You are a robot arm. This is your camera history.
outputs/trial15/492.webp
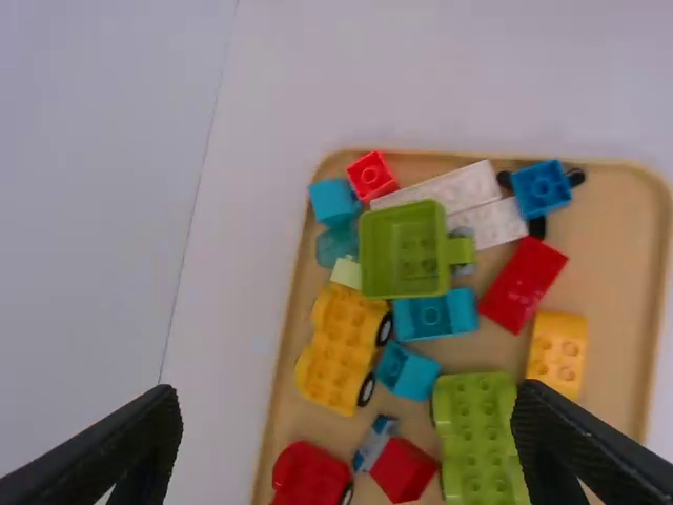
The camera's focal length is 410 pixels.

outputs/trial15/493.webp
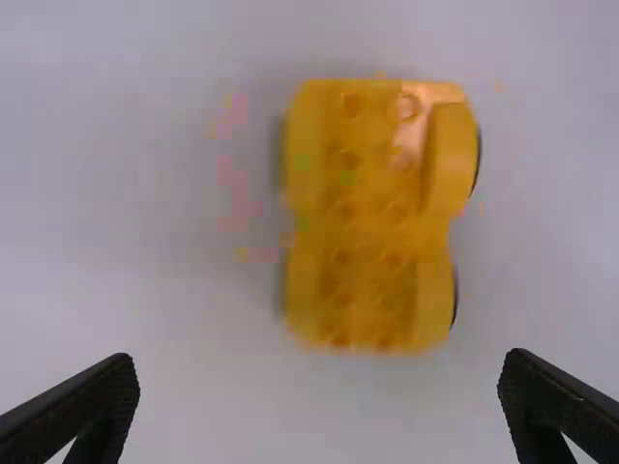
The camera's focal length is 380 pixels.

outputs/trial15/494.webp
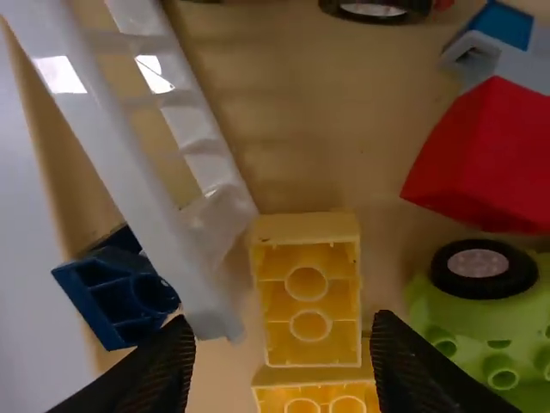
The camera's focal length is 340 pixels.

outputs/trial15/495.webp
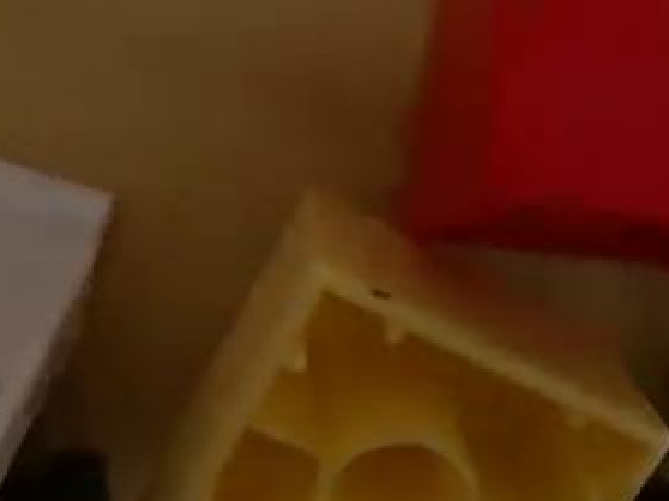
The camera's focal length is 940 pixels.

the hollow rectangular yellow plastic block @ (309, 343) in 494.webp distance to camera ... 11.0 cm
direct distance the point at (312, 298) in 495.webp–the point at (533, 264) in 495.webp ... 3.5 cm
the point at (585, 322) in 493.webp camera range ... 15.0 cm
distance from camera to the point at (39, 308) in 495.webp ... 7.9 cm
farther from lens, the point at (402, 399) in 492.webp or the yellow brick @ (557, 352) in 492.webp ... The point at (402, 399) in 492.webp
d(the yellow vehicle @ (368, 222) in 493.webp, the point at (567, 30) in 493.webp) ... 8.6 cm
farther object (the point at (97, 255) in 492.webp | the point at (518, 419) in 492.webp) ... The point at (97, 255) in 492.webp
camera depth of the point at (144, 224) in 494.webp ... 7.5 cm
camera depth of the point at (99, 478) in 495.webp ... 9.2 cm
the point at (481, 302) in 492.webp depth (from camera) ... 29.2 cm
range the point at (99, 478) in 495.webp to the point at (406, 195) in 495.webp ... 4.0 cm
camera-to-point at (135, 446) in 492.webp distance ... 7.5 cm
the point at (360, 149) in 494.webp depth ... 11.2 cm
